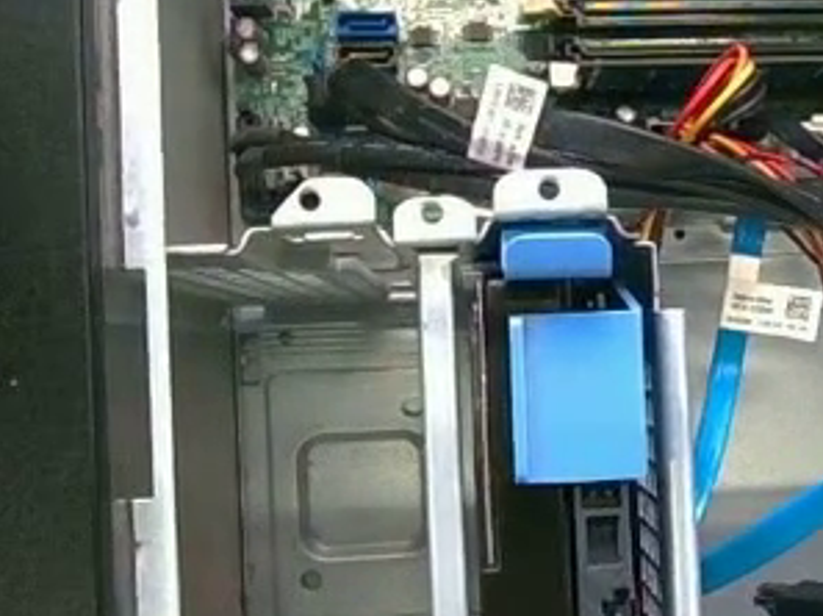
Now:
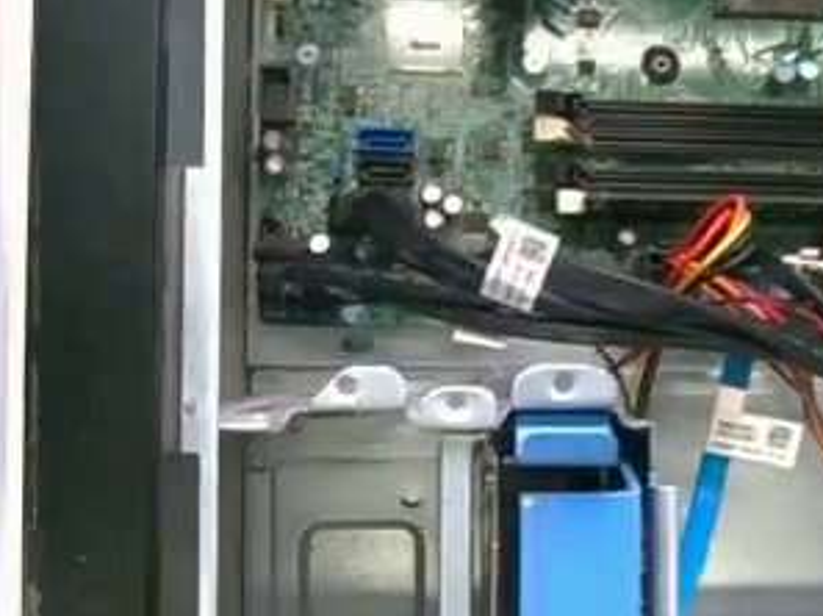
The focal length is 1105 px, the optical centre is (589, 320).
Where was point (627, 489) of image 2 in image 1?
[627, 309]
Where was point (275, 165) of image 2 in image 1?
[250, 54]
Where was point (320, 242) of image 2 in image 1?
[300, 132]
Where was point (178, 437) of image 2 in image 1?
[120, 250]
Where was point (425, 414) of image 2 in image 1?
[398, 229]
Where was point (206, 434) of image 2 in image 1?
[152, 250]
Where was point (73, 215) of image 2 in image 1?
out of view
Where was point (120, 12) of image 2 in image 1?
out of view
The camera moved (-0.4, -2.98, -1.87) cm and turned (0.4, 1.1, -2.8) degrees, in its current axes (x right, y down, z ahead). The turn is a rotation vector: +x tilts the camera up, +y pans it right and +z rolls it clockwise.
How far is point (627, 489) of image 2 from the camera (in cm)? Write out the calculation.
Match in image 1: (627, 309)
Lens distortion: small
With the camera's turn undone = (627, 309) rotated by (-0.4, -1.1, 2.8) degrees = (606, 318)
Parallax in y = 318 - 489 = -171 px
Pixels from centre = 318 - 320 = -2 px
Depth = (focal length * move down - pixels from centre * move ahead) / parallax = (1105 * (-2.98) - (-2) * (-1.87)) / (-171) = (-3292.9 - 3.74) / (-171) = -3296.64 / (-171) = 19.3 cm
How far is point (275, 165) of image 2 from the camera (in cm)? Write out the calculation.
Match in image 1: (250, 54)
Lens distortion: small
With the camera's turn undone = (250, 54) rotated by (-0.4, -1.1, 2.8) degrees = (241, 44)
Parallax in y = 44 - 165 = -121 px
Pixels from centre = 44 - 320 = -276 px
Depth = (focal length * move down - pixels from centre * move ahead) / parallax = (1105 * (-2.98) - (-276) * (-1.87)) / (-121) = (-3292.9 - 516.12) / (-121) = -3809.02 / (-121) = 31.5 cm
